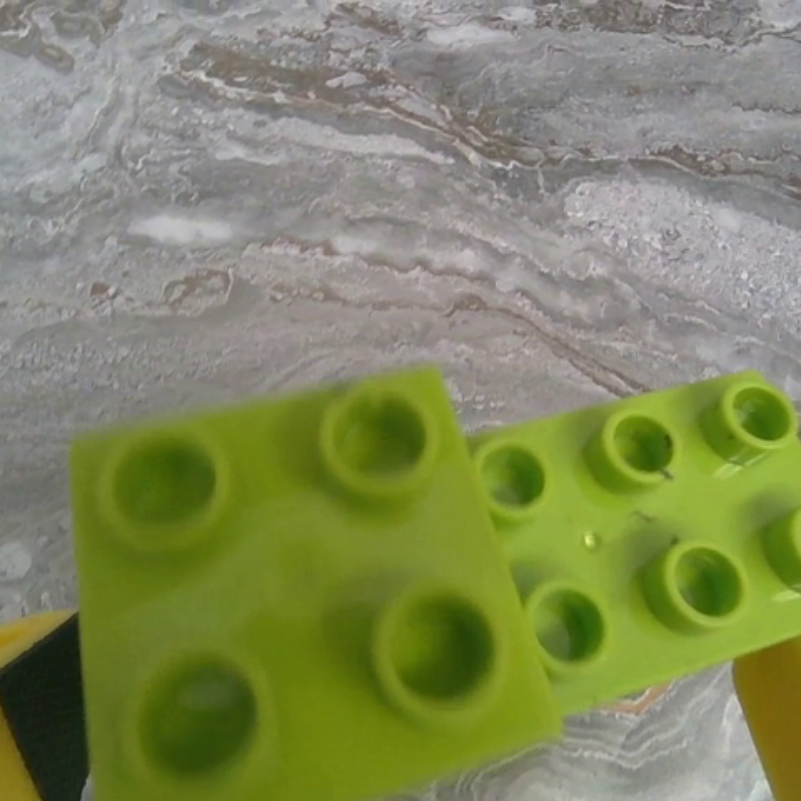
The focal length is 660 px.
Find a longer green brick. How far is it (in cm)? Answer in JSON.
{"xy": [686, 526], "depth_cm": 7.3}
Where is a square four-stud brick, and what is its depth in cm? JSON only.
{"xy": [306, 584], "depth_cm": 4.8}
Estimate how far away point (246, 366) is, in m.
0.196
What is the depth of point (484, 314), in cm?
21.5
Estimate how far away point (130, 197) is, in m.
0.221
